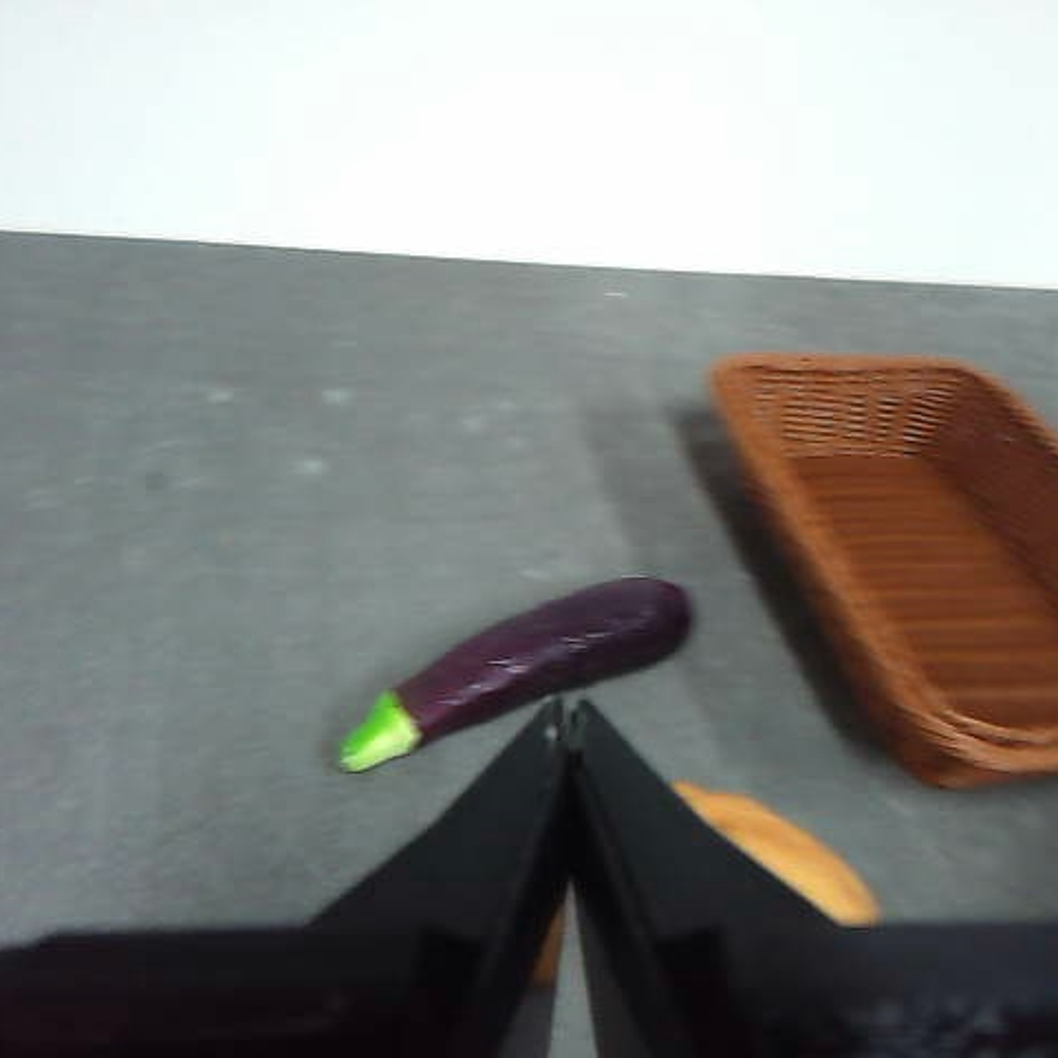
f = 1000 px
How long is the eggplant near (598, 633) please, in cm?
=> 15.4
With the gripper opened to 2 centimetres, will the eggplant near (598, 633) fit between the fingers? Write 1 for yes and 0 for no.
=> 0
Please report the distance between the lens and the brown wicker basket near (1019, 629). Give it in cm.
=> 52.3
